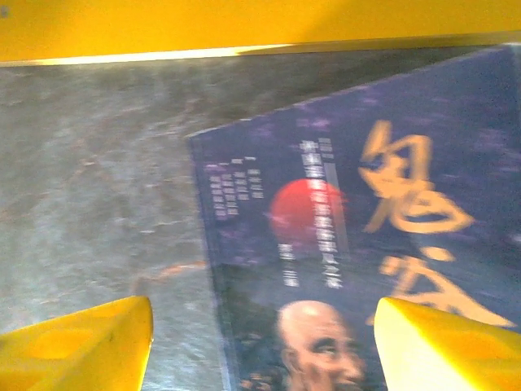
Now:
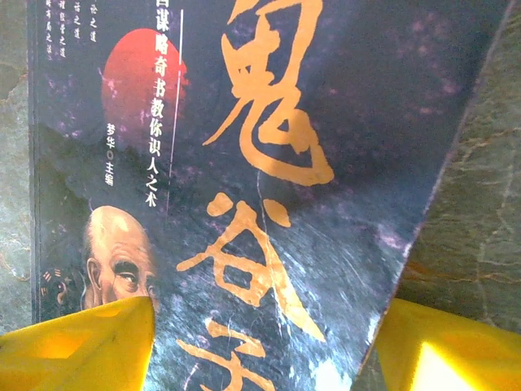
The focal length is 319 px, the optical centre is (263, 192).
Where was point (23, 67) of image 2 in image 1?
[39, 194]
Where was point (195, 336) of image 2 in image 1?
hidden
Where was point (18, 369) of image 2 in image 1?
on the gripper
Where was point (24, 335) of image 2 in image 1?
on the gripper
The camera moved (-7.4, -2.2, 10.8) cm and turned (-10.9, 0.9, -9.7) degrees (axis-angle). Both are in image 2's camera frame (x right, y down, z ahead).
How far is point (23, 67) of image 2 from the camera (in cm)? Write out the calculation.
Same point in image 1: (39, 194)
Lens distortion: small
Without the rotation = (39, 194) rotated by (10.9, -0.9, 9.7) degrees = (33, 92)
Disparity in y = 92 - 67 = 25 px
Pixels from centre = 92 - 192 = -100 px
Depth = (focal length * move down - pixels from centre * move ahead) / disparity = (319 * (-2.2) - (-100) * 10.8) / 25 = (-701.8 - (-1080)) / 25 = 378.2 / 25 = 15.1 cm
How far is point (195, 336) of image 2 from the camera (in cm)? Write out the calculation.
Same point in image 1: hidden, so can't triangulate
Estimated depth ~ 10.2 cm
